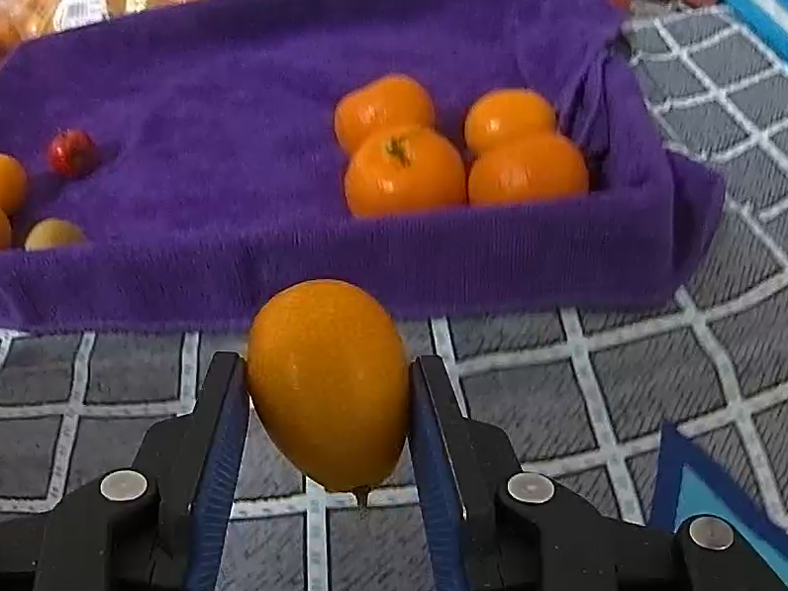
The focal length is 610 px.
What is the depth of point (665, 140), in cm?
23.7
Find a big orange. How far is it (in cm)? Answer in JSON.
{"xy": [406, 170], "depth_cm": 19.7}
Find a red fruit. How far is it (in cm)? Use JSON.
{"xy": [70, 152], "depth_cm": 27.8}
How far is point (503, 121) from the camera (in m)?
0.22
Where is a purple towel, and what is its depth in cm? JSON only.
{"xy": [214, 201], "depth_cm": 25.5}
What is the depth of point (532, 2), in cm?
29.5
